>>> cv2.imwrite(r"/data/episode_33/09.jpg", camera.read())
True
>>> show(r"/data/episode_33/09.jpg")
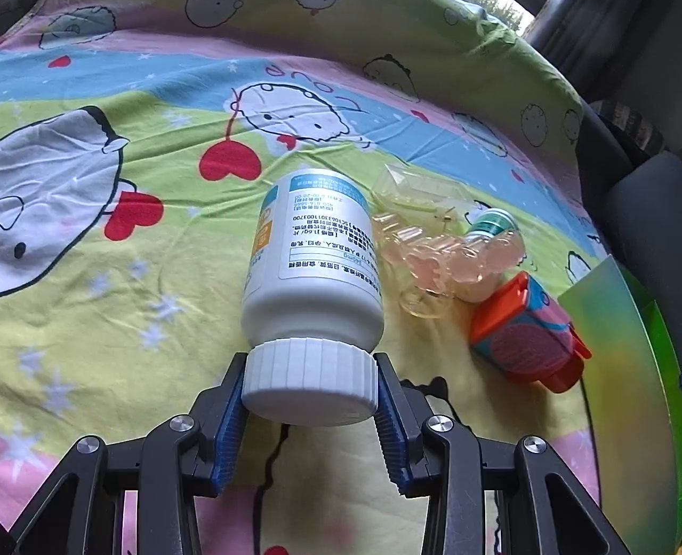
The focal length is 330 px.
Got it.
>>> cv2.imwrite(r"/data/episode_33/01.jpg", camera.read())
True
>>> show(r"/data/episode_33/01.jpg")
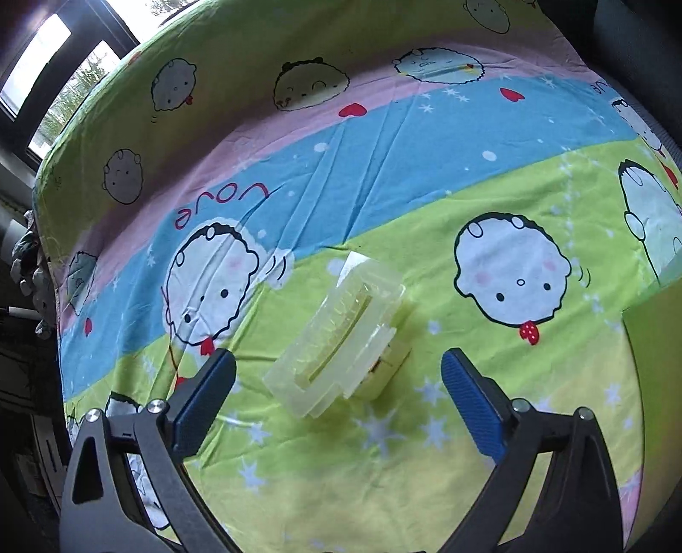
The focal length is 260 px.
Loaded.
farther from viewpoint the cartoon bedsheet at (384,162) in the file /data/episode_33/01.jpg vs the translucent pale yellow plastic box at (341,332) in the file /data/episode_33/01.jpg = The cartoon bedsheet.
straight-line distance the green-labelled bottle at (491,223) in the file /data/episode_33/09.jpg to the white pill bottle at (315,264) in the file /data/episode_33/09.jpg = 16.8 cm.
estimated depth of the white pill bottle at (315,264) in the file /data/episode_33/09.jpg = 10.1 cm.
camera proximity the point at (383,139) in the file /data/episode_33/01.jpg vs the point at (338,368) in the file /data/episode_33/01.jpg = The point at (338,368) in the file /data/episode_33/01.jpg.
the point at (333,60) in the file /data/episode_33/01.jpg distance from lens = 24.2 cm.
